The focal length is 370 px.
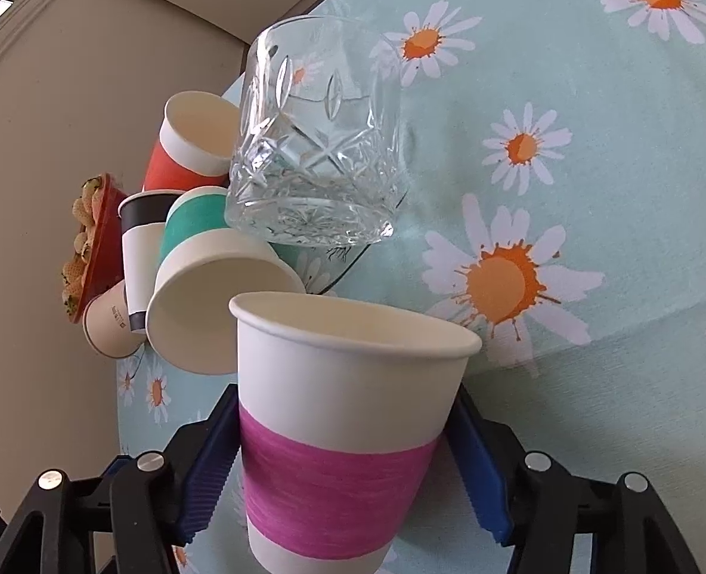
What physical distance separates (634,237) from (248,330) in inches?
4.63

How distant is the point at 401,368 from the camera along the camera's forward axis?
0.07m

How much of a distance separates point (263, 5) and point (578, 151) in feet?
4.84

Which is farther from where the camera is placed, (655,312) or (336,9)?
(336,9)

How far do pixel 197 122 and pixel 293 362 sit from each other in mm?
206

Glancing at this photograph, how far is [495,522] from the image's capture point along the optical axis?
66 millimetres

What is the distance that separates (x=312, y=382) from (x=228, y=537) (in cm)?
20.0

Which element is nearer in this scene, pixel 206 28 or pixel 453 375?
pixel 453 375

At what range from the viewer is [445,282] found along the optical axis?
0.13 metres

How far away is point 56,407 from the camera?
48.8 centimetres

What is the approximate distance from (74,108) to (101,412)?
2.425ft

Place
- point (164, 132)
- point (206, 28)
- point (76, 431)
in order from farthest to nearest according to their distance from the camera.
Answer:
point (206, 28), point (76, 431), point (164, 132)

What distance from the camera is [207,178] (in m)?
0.22

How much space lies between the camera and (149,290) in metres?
0.21

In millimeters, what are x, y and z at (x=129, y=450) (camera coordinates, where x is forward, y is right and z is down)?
(333, -255, 185)

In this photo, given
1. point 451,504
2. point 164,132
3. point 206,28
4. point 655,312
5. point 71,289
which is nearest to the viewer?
point 655,312

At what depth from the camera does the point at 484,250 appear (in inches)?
4.95

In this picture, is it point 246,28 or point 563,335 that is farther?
point 246,28

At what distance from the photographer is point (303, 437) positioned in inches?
3.12

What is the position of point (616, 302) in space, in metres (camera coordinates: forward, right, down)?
(0.092, 0.082, 0.004)

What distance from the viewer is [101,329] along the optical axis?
0.885ft

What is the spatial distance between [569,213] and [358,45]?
100mm

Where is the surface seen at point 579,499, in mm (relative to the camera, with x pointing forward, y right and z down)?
(64, 55, 50)
